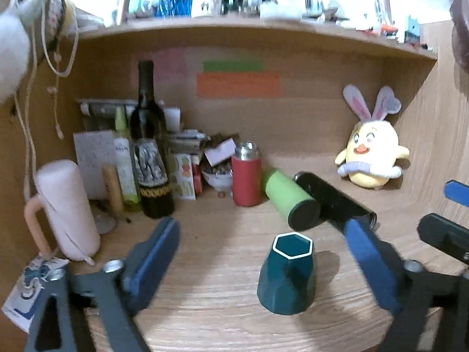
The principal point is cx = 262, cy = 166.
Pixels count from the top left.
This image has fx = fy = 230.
Operator: Where would the wine bottle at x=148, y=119 be in the camera's coordinate system (x right, y down, z forward)? Give x, y, z in inches.
Robot: (-7.9, -2.6, 13.8)
Operator: I need the 3D location of the yellow plush chick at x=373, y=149 in the camera's coordinate frame (x right, y down, z forward). What is it in inches?
Robot: (10.5, -0.8, 20.0)
Operator: Can you work out the 3D position of the red flask relative to the camera? Please use x right, y down, z forward and give the numbers in inches.
Robot: (-1.3, 0.2, 17.1)
